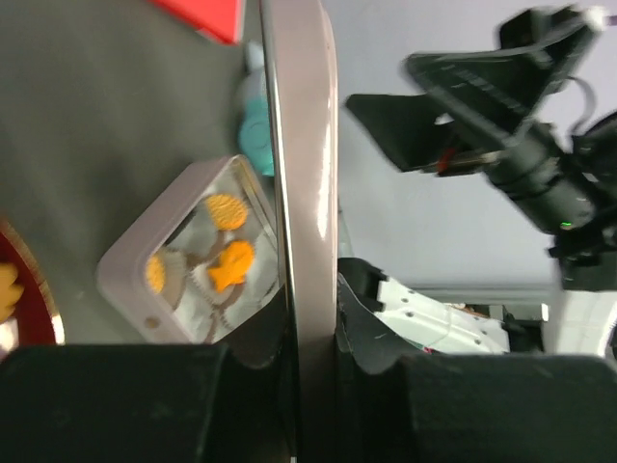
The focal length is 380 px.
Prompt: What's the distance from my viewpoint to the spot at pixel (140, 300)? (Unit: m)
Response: 0.301

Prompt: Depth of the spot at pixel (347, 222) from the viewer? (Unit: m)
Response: 0.843

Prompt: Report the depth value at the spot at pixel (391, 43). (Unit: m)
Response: 0.616

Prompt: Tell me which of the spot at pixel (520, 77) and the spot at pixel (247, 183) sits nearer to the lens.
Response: spot at pixel (520, 77)

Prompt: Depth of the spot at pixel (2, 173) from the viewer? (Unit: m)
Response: 0.249

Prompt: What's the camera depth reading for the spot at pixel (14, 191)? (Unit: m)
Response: 0.255

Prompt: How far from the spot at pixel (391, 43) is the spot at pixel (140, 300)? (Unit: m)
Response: 0.552

